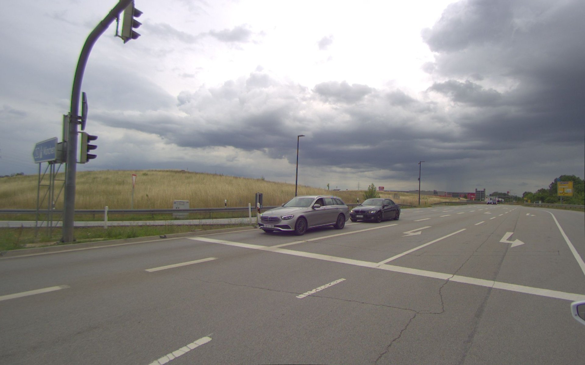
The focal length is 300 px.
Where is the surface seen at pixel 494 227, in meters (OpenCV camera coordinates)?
(9.21, 1.88, 13.84)

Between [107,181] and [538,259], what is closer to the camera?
[538,259]

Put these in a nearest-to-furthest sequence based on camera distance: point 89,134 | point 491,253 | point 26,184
point 491,253 < point 89,134 < point 26,184

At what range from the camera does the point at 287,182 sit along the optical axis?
44.0m

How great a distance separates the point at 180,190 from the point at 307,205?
21.0m

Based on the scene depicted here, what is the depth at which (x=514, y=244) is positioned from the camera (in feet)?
29.5

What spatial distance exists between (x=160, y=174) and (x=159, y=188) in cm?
1794

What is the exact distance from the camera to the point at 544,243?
30.7ft

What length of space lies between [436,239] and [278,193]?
22.9 m

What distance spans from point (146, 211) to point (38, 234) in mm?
13658

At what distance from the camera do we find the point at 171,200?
82.9ft

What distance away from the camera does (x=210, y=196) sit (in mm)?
28609

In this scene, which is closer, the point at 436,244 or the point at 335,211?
the point at 436,244

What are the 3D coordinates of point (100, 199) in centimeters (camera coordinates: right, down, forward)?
(-1739, 127, 2687)

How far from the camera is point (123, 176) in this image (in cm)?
4540

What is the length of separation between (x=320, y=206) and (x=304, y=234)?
6.90ft

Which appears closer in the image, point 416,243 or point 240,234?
point 416,243

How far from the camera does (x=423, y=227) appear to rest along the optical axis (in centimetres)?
1347

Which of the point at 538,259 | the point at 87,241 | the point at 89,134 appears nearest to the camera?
the point at 538,259

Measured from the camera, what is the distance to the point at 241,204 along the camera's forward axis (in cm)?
2375

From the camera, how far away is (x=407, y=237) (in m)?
10.1

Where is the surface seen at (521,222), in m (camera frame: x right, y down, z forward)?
(12.45, 1.98, 16.47)

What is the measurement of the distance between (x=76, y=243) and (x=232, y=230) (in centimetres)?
498
